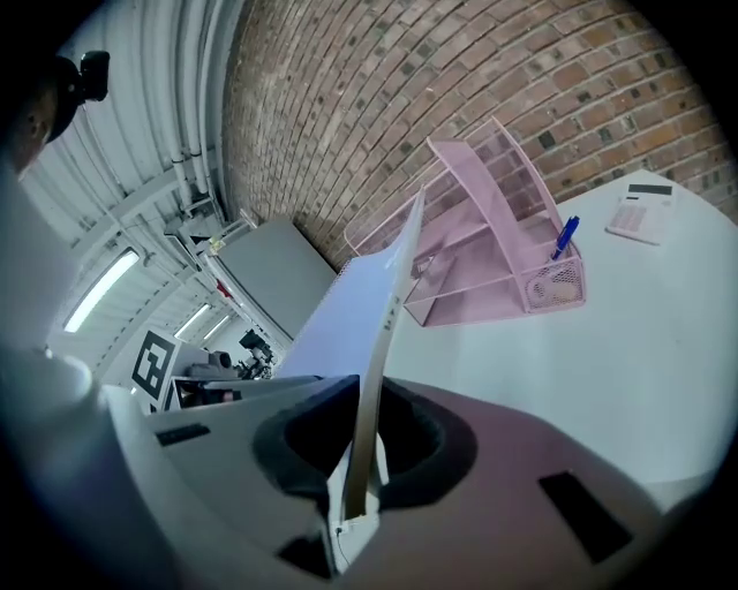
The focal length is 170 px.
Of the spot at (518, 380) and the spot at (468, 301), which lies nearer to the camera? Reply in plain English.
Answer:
Going with the spot at (518, 380).
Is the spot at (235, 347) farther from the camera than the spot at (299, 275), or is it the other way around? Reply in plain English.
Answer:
My answer is the spot at (235, 347).
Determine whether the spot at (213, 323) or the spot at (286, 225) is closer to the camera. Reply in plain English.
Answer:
The spot at (286, 225) is the nearer one.
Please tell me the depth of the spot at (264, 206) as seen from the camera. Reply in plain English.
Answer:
The camera is 121.2 cm from the spot at (264, 206).
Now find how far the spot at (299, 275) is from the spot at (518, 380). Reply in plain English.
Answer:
Close to 103.1 cm.
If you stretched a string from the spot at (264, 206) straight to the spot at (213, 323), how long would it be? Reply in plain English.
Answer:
My estimate is 518.5 cm.
